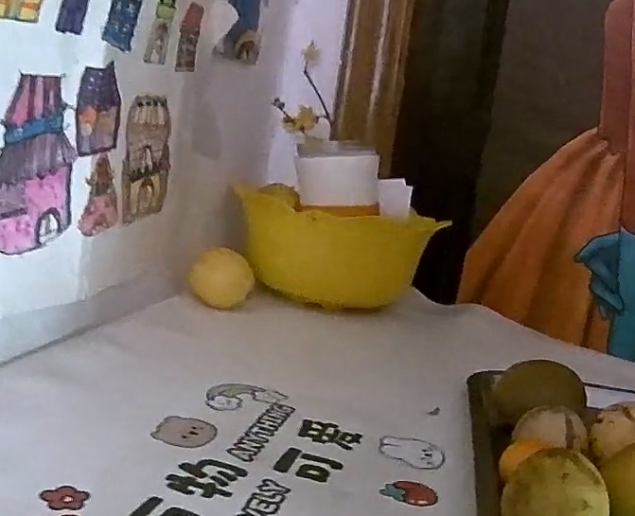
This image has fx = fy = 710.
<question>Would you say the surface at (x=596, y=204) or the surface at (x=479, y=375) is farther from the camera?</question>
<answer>The surface at (x=596, y=204).</answer>
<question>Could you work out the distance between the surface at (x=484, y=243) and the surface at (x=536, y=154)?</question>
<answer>6.0 inches.</answer>
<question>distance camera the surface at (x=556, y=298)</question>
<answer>38.8 inches.</answer>
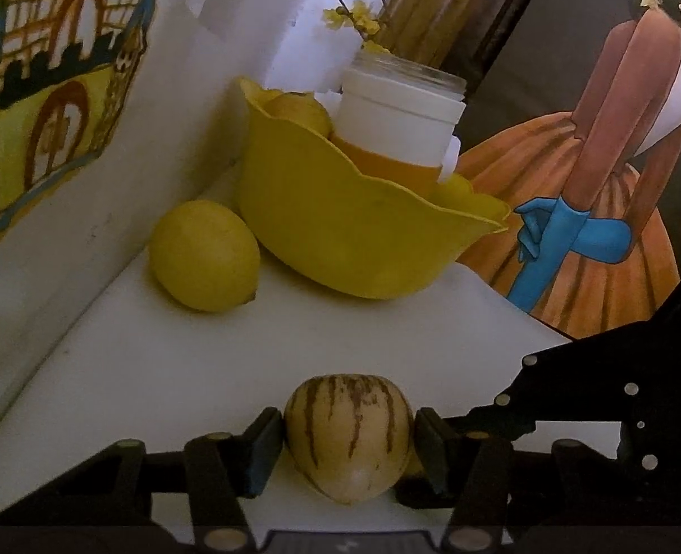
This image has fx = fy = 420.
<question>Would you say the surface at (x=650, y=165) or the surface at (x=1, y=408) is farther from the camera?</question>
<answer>The surface at (x=650, y=165).</answer>
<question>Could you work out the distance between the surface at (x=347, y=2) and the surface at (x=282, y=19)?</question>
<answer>2.1 inches.</answer>
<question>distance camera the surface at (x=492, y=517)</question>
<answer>2.3 inches.</answer>
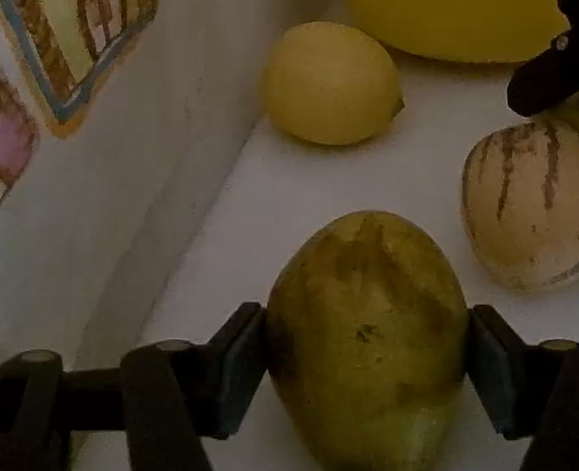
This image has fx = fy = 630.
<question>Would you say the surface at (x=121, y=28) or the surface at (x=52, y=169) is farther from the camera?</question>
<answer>The surface at (x=121, y=28).</answer>
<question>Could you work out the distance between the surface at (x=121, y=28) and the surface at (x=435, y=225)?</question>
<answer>5.0 inches.</answer>
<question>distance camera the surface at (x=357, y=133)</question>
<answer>10.2 inches.</answer>
